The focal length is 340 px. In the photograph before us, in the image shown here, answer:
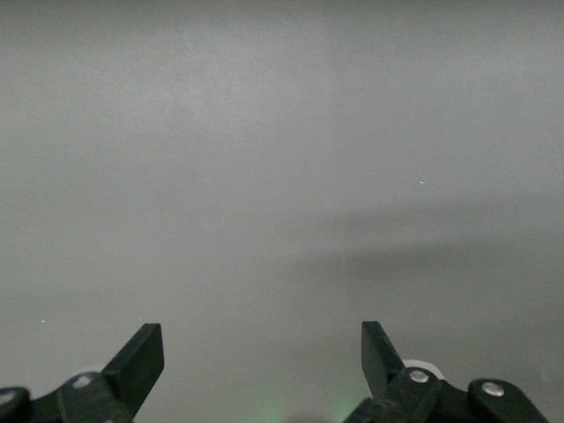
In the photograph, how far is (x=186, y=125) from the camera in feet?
1.815

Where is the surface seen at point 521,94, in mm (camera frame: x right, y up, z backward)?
(367, 187, -525)

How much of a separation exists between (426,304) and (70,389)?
0.608m

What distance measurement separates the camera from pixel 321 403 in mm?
662

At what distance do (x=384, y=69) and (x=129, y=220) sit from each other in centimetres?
48.9

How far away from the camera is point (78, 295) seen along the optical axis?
2.059ft

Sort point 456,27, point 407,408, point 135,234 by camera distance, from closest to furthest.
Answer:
point 407,408
point 456,27
point 135,234

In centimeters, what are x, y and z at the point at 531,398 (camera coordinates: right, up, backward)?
(46.9, -34.8, -64.4)

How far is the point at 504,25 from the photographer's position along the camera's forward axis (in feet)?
1.656

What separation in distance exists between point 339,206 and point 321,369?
1.038ft

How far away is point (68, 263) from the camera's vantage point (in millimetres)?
614

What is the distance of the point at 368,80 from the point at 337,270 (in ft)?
1.042

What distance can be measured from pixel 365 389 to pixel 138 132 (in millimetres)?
619

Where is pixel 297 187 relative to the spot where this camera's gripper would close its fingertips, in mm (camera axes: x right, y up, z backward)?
(31, 109, -405)

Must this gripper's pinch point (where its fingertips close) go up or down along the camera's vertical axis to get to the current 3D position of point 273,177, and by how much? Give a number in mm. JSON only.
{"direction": "up", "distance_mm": 125}

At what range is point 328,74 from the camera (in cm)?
52.9

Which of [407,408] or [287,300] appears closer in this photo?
[407,408]

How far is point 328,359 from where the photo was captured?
2.099ft

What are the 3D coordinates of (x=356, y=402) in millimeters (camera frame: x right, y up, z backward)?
(139, -362, -657)

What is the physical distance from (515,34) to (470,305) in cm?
44.3

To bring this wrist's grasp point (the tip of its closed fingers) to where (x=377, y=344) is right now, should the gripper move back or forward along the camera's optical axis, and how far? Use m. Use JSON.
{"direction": "back", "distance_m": 0.037}

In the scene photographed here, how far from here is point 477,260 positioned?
587mm

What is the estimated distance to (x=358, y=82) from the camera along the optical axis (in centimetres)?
53.0

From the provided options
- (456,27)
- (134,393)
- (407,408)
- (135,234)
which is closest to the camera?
(407,408)

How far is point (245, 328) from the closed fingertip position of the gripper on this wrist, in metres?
0.494

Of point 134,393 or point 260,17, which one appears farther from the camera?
point 260,17

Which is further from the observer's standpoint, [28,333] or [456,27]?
[28,333]
